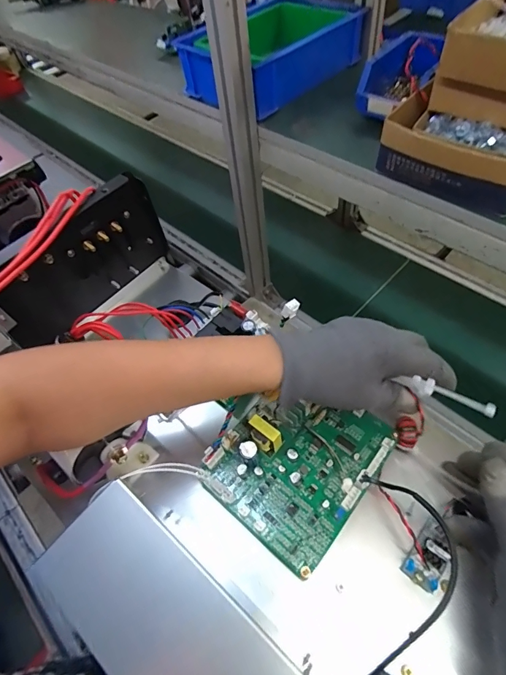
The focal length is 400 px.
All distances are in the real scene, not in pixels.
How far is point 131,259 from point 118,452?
24.5 centimetres

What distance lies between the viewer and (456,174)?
444mm

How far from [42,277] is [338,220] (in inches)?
32.61

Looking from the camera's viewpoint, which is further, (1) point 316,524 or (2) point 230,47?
(2) point 230,47

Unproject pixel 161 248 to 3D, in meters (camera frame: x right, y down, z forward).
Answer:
(-0.121, -0.121, 0.526)

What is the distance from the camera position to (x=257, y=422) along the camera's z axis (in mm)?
358

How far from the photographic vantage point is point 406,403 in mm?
340

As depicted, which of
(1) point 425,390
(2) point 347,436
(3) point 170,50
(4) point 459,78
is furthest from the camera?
(3) point 170,50

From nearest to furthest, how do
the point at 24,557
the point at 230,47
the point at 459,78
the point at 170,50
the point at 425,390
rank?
the point at 425,390, the point at 459,78, the point at 230,47, the point at 24,557, the point at 170,50

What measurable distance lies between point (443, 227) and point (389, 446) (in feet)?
0.966

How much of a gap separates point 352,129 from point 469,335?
1.651 feet

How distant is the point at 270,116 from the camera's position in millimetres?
628

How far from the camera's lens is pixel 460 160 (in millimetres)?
427

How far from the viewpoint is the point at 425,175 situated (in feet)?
1.540

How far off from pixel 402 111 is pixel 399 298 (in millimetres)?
477

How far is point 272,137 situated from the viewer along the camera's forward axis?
60.6 centimetres

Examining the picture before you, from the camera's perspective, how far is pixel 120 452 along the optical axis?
0.367 meters

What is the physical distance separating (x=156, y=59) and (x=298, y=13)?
31.6cm

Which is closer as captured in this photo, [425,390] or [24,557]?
[425,390]

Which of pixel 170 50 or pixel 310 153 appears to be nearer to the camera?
pixel 310 153

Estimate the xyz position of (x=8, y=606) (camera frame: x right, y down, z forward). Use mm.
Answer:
(-357, 390, 618)

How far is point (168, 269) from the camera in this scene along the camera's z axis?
55.6cm

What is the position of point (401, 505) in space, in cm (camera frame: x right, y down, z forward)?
(13.3, 14.7, 36.1)
